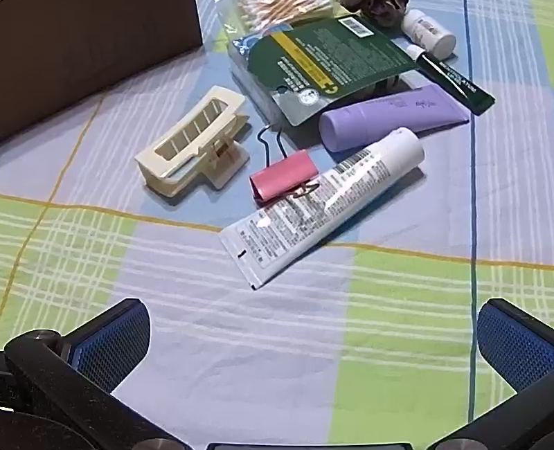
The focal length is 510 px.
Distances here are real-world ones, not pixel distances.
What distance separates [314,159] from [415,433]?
0.638 feet

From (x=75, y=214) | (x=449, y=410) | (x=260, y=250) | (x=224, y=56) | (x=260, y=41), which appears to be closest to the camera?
(x=449, y=410)

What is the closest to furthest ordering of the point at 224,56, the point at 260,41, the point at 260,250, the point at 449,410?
the point at 449,410 → the point at 260,250 → the point at 260,41 → the point at 224,56

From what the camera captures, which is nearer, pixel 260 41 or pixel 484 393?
pixel 484 393

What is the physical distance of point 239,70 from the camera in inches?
15.48

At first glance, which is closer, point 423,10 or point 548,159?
point 548,159

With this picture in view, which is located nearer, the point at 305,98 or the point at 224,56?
the point at 305,98

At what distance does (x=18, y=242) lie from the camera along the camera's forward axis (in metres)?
0.34

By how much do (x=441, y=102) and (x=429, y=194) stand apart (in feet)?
0.27

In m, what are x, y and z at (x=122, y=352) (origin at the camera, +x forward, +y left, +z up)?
(0.116, 0.036, -0.030)

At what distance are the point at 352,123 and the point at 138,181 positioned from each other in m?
0.15

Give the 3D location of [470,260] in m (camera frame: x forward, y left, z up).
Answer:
(0.308, -0.120, -0.024)

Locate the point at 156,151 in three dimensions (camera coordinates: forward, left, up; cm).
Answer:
(34.0, 8.2, 4.9)

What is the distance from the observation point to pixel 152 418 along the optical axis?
270 millimetres

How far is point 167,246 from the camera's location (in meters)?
0.33

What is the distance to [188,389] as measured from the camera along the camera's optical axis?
27.9 cm

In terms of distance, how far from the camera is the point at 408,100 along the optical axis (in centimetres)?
35.8

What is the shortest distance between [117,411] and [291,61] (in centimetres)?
33.4

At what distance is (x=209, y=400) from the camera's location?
0.901 ft

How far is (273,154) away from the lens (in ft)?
1.19

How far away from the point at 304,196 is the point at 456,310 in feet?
0.39

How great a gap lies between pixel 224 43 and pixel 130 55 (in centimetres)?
8.4

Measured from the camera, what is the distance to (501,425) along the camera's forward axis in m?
0.06
